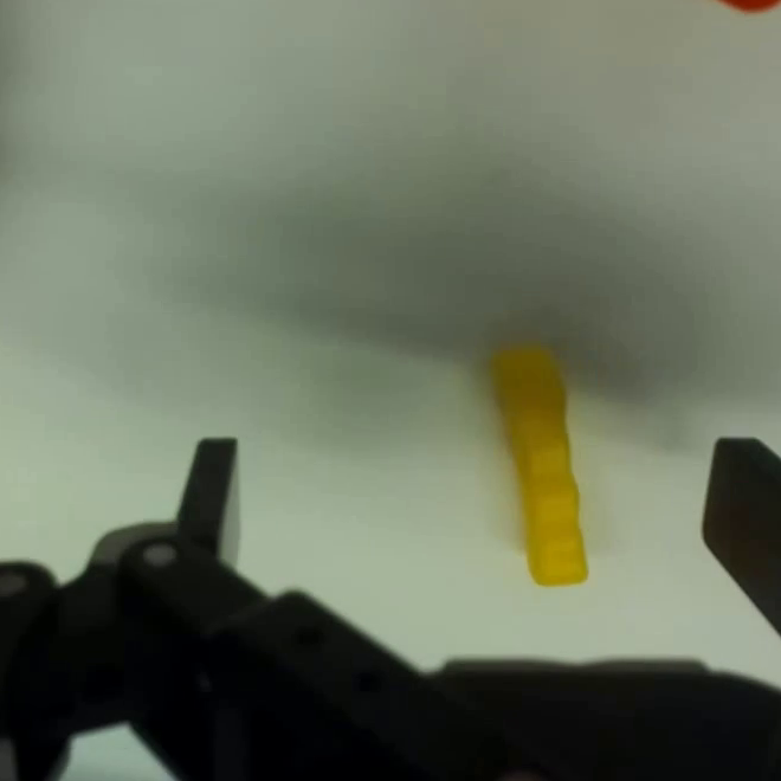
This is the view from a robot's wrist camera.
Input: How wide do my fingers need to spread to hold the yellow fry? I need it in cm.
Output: 1.1
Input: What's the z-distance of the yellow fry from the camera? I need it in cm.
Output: 17.4
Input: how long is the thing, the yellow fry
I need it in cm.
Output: 5.2
